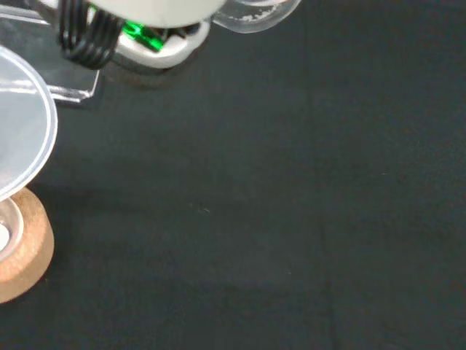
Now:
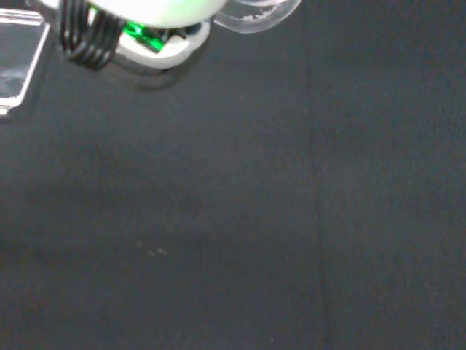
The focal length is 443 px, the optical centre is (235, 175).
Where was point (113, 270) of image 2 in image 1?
[172, 221]
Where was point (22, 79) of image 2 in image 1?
[88, 76]
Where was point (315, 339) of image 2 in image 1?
[320, 273]
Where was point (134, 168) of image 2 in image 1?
[181, 149]
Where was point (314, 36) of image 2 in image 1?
[313, 57]
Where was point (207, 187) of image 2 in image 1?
[237, 166]
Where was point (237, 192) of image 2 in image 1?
[260, 170]
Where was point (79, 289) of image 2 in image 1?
[148, 233]
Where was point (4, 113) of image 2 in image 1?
[78, 101]
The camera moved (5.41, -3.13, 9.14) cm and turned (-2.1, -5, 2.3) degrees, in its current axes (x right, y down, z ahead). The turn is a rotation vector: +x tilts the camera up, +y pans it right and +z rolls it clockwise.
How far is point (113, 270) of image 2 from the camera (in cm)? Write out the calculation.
In image 1: (172, 221)
Lens distortion: small
With the camera's turn undone = (172, 221) rotated by (2.1, 5, -2.3) degrees = (213, 206)
Parallax in x = 213 - 113 = 100 px
Pixels from centre = 213 - 235 = -22 px
Depth = (focal length * move right - pixels from centre * move ahead) / parallax = (443 * 5.41 - (-22) * 9.14) / 100 = (2396.63 - (-201.08)) / 100 = 2597.71 / 100 = 26.0 cm
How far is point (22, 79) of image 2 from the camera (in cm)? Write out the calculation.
In image 1: (88, 76)
Lens distortion: small
With the camera's turn undone = (88, 76) rotated by (2.1, 5, -2.3) degrees = (125, 67)
Parallax in x = 125 - 22 = 103 px
Pixels from centre = 125 - 235 = -110 px
Depth = (focal length * move right - pixels from centre * move ahead) / parallax = (443 * 5.41 - (-110) * 9.14) / 103 = (2396.63 - (-1005.4)) / 103 = 3402.03 / 103 = 33.0 cm
